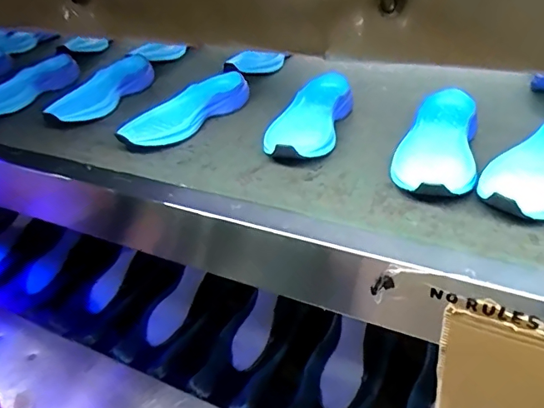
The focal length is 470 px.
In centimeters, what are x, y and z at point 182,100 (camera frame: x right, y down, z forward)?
(-14.4, -16.7, 76.2)

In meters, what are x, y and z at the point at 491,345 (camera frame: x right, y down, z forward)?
(0.198, 0.128, 0.427)

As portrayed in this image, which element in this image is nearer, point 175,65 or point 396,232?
point 396,232

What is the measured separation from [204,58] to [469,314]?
2.767 ft

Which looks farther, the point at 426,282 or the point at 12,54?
the point at 12,54

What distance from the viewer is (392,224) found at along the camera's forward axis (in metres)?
0.51

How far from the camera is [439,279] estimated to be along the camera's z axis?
17.07 inches

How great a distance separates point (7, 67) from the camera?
1.12m

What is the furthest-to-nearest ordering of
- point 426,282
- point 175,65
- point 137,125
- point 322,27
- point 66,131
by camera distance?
point 175,65 > point 66,131 > point 137,125 > point 426,282 > point 322,27

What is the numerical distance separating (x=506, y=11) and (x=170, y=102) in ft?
2.01

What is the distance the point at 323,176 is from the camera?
59.8cm

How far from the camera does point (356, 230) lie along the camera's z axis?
0.51 meters

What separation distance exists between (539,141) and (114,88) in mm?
684

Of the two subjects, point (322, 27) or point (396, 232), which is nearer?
point (322, 27)

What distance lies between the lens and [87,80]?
89.7cm

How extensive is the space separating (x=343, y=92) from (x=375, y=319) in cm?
36.2

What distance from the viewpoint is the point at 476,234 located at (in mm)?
480

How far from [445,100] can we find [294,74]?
1.193ft

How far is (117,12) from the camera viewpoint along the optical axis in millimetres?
366

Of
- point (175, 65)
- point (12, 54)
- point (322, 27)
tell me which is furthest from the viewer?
point (12, 54)

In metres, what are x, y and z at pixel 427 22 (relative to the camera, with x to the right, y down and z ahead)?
(0.073, -0.086, 0.223)

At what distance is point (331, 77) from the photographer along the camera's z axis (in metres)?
0.74

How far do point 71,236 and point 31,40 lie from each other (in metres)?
0.53
